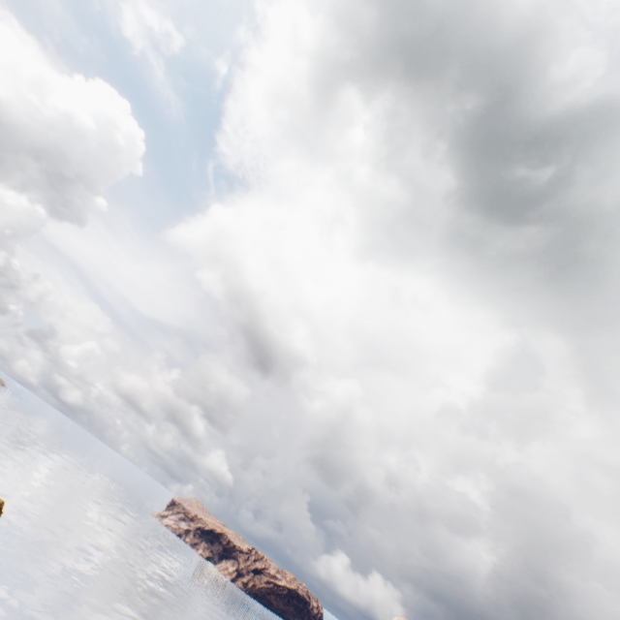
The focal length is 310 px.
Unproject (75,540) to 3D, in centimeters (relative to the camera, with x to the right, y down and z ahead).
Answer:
(-5380, 5270, 7100)

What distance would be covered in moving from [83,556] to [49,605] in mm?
25870

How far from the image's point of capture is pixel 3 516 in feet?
194

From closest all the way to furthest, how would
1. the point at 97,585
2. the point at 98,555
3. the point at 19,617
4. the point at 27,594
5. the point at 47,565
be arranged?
1. the point at 19,617
2. the point at 27,594
3. the point at 47,565
4. the point at 97,585
5. the point at 98,555

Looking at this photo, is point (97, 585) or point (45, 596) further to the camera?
point (97, 585)

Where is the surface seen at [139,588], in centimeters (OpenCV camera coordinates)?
(-3885, 6328, 7044)

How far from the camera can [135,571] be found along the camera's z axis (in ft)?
256

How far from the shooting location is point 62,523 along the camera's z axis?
7462 centimetres

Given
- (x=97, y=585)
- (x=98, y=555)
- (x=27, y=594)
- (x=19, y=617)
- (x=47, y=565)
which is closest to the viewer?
(x=19, y=617)

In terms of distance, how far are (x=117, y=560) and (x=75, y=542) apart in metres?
13.0

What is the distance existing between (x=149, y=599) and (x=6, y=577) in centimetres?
3688

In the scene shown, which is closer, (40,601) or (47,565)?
(40,601)

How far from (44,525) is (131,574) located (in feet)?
77.1

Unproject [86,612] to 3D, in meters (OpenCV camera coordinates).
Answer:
(-35.68, 48.37, 49.53)

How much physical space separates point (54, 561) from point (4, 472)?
39058mm

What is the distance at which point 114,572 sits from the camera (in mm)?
69875

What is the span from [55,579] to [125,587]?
2054cm

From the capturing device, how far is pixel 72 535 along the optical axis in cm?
7238

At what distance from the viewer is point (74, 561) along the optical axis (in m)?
61.8

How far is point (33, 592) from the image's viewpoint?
45.4 m

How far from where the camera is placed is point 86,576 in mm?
59562

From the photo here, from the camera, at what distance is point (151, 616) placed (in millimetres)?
62531

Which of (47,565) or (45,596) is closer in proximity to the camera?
(45,596)
